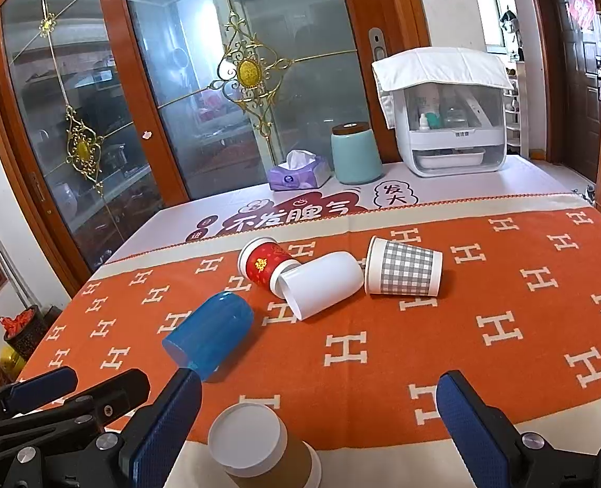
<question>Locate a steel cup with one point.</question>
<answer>I can't answer that: there isn't a steel cup in the photo.</answer>
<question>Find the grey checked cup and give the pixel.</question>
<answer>x=405, y=268</answer>
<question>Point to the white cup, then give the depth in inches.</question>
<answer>x=321, y=284, 15 inches</answer>
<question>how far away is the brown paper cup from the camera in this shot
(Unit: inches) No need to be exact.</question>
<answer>7 inches</answer>
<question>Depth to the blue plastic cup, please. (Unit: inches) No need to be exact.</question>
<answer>13 inches</answer>
